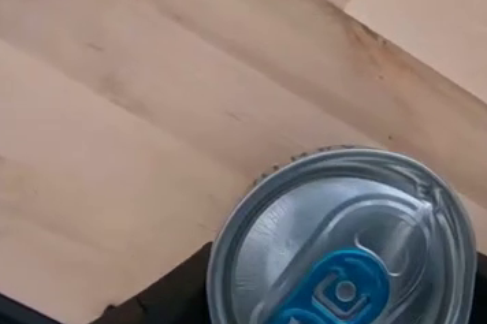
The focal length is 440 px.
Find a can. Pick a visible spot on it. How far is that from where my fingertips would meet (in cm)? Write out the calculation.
Where the fingertips would meet: pixel (340, 256), depth: about 10.9 cm
Can: pixel (345, 254), depth: about 7.9 cm
Ahead = object depth - fingertip depth = 7.9 - 10.9 = -3.0 cm
Right of the fingertips: about -0.2 cm
Down from the fingertips: about -0.5 cm
Total distance = sqrt(ahead^2 + right^2 + down^2) = sqrt((-3.0)^2 + (-0.2)^2 + (-0.5)^2) = 3.0 cm
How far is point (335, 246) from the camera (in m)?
0.080
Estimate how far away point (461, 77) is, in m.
0.219
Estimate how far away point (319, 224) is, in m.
0.080
